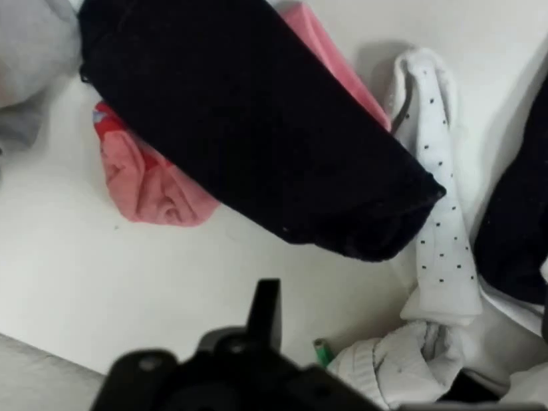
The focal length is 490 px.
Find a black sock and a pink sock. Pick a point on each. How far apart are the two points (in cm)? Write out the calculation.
Black sock: pixel (261, 126), depth ≈ 20.8 cm
Pink sock: pixel (159, 192), depth ≈ 23.4 cm
Difference in the image plane ≈ 5.8 cm
Depth difference = 23.4 − 20.8 = 2.6 cm
Straight-line distance = √(difference in the image plane² + depth difference²) = √(5.8² + 2.6²) = 6.4 cm
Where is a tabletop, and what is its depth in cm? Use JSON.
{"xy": [169, 286], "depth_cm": 29.6}
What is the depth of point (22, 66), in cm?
19.2
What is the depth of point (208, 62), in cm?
19.9
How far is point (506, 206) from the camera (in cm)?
24.5
